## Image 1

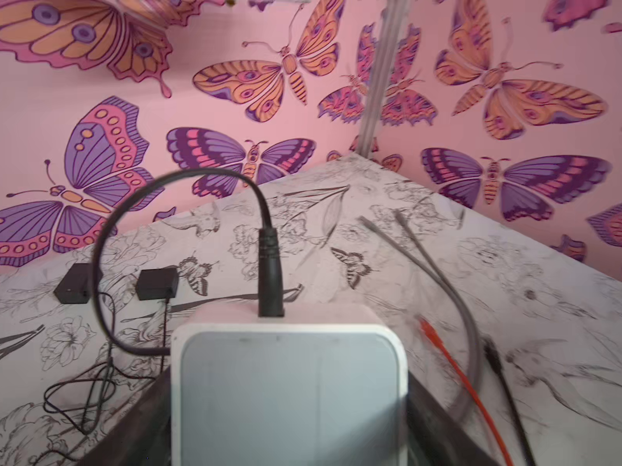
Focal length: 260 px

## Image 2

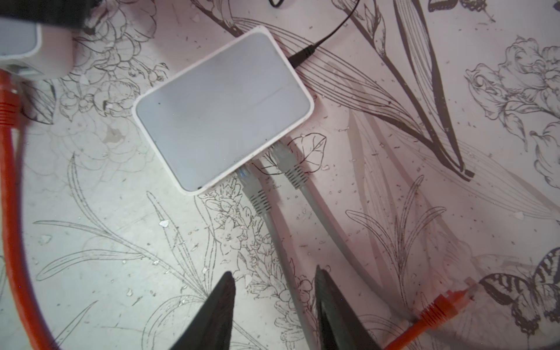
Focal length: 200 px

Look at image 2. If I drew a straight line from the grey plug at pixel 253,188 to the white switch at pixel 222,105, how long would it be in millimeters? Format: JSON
{"estimate_mm": 55}
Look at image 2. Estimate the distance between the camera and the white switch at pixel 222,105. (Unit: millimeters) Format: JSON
{"estimate_mm": 128}
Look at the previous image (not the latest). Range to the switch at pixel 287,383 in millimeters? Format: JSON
{"estimate_mm": 74}
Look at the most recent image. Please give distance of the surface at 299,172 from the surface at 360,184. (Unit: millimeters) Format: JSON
{"estimate_mm": 50}
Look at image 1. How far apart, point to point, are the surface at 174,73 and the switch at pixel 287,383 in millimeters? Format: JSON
{"estimate_mm": 480}
